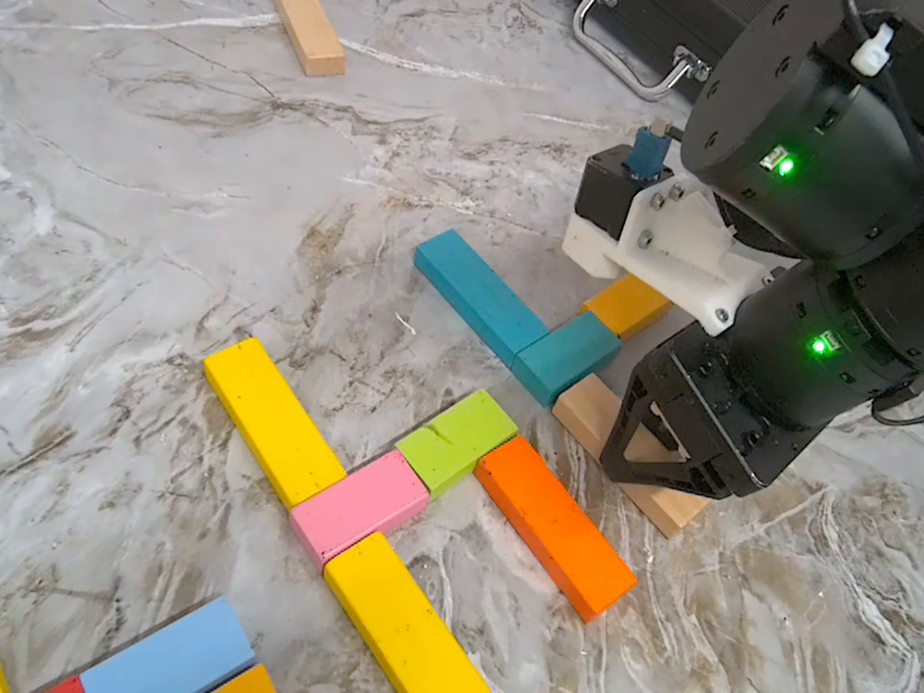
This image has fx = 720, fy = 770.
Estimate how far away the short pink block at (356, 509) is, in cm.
32.7
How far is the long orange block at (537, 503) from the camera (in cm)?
33.0
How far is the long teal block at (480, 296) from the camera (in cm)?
43.2
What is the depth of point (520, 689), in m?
0.319
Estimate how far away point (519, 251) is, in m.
0.464
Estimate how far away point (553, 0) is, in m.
0.638
